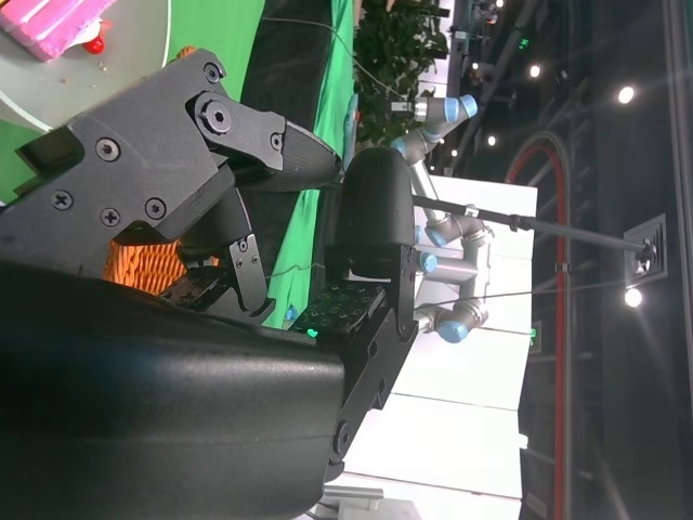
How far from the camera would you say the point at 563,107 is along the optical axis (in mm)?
4119

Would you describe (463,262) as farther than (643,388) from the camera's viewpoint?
No

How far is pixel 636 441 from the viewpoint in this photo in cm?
271.9

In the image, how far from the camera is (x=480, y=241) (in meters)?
1.778

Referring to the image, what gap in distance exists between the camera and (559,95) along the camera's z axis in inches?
166.13

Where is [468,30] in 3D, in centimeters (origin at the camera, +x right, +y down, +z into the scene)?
(141.7, -278.8, 509.2)

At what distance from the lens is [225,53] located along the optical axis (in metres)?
0.642

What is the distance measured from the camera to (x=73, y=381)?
0.198ft

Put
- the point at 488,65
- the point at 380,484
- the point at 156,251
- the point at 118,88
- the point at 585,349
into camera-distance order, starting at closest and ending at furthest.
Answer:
1. the point at 118,88
2. the point at 156,251
3. the point at 380,484
4. the point at 585,349
5. the point at 488,65

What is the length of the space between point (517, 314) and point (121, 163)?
6.690ft

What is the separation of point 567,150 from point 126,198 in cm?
452.2

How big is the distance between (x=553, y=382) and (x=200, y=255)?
409.9cm

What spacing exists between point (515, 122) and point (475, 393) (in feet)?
12.877

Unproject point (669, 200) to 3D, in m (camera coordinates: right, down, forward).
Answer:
(2.049, -0.376, 2.683)

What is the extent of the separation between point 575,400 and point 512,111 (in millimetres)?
3286

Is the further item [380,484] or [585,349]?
[585,349]

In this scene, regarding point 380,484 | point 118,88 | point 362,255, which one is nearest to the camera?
point 362,255

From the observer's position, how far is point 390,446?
177.8 cm

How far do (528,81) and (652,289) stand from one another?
3027 mm

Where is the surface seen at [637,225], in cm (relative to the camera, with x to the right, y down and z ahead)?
(202.0, -23.6, 295.1)

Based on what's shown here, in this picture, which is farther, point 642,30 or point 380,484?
point 642,30

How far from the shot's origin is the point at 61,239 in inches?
3.07

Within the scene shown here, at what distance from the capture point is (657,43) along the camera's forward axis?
2.927 meters
